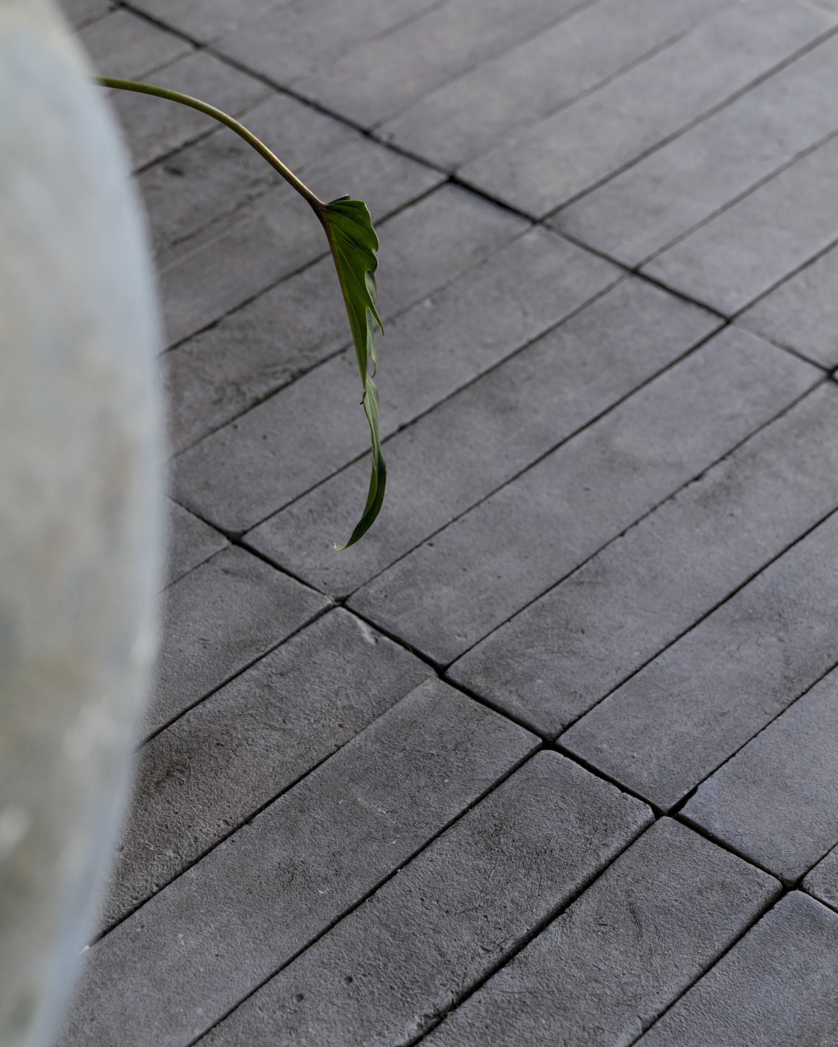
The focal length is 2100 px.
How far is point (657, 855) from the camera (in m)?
0.782
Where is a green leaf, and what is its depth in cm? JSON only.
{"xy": [363, 313], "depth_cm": 66.7}
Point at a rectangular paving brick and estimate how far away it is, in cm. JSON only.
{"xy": [485, 434], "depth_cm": 96.8}
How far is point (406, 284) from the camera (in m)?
1.057
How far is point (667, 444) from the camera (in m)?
0.958
